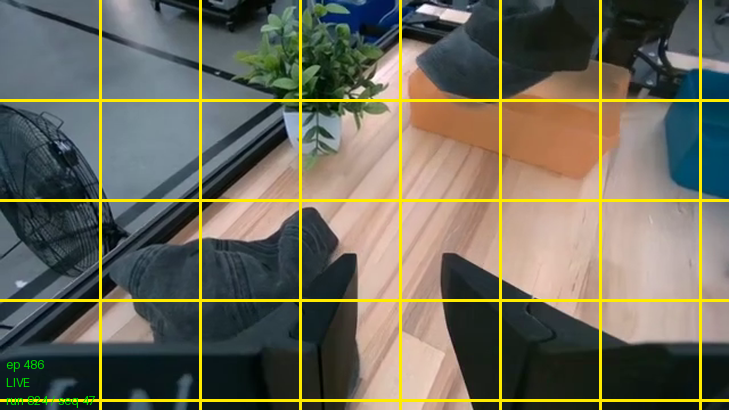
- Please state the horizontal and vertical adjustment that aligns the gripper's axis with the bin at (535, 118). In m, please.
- Right: 0.179 m, up: 0.009 m.
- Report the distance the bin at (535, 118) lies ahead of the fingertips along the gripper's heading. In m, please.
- 0.328 m.
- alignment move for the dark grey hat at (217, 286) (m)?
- Left: 0.123 m, down: 0.094 m.
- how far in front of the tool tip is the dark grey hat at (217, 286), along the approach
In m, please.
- 0.143 m.
